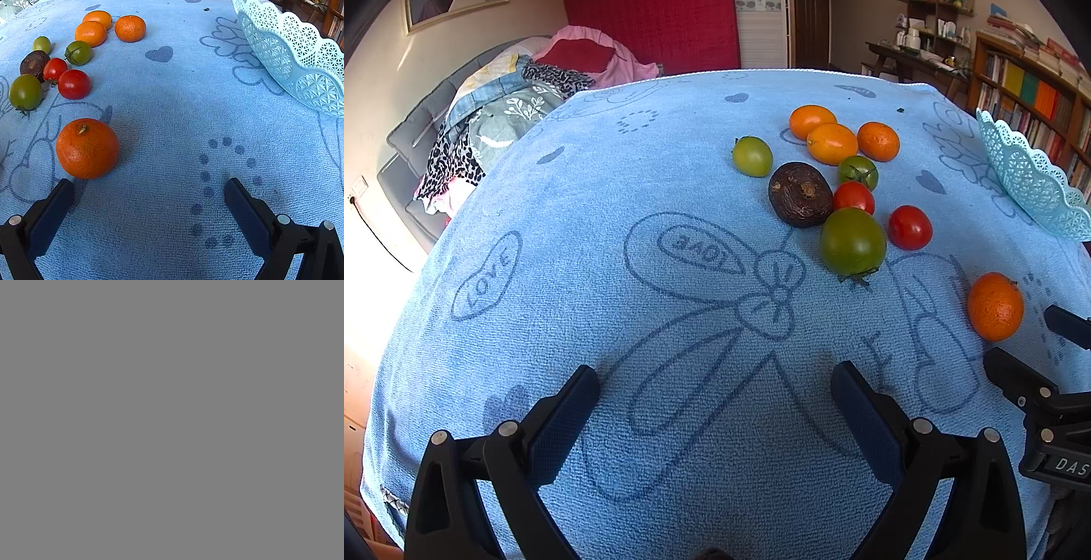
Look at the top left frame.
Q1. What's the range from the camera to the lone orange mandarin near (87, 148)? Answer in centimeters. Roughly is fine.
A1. 9 cm or so.

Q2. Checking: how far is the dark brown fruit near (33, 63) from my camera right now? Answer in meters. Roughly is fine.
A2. About 0.15 m.

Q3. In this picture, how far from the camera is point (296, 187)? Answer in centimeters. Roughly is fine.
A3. Maybe 11 cm.

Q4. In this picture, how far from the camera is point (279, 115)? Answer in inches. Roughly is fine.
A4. Roughly 6 in from the viewpoint.

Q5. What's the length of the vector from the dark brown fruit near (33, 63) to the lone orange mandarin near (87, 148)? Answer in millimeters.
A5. approx 144 mm

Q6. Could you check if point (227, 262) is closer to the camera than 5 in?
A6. yes

